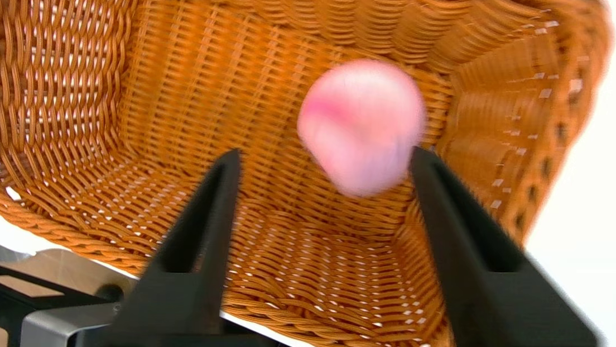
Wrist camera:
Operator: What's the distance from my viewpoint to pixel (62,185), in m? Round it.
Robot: Approx. 0.23 m.
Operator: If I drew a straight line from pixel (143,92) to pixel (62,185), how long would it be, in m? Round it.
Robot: Approx. 0.09 m.
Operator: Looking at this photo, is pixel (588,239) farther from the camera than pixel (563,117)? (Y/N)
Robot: Y.
